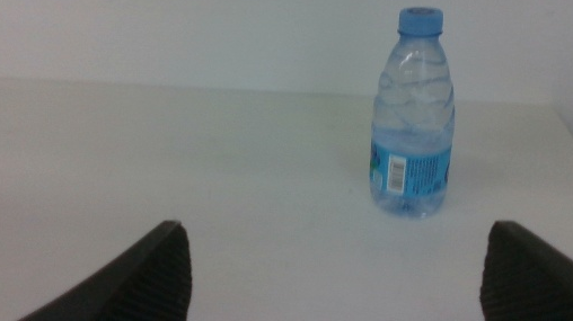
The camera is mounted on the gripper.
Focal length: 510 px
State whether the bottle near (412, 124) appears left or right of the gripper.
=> I'm going with right.
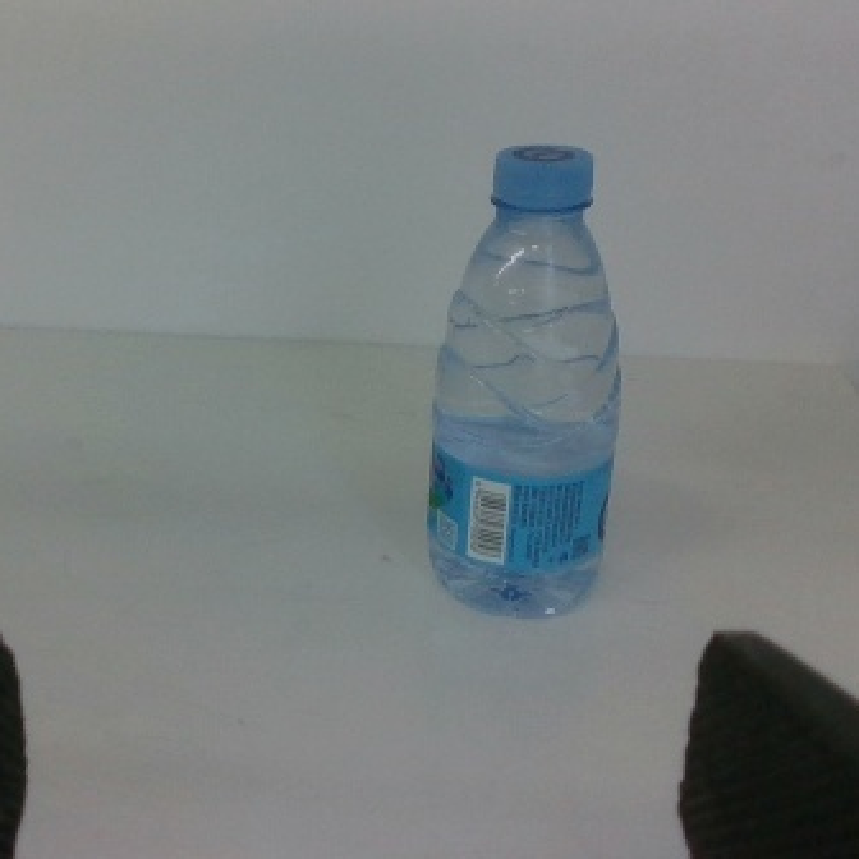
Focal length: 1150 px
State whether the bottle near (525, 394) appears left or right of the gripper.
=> I'm going with right.
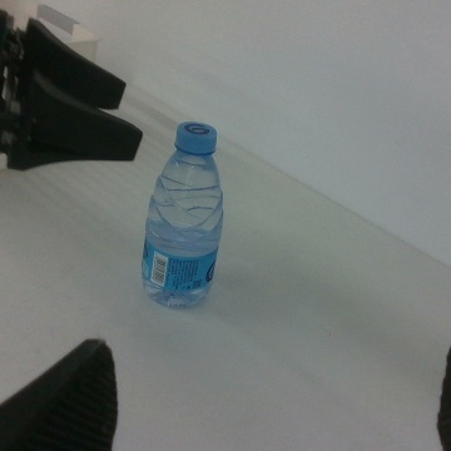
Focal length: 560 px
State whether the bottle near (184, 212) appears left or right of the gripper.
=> I'm going with left.
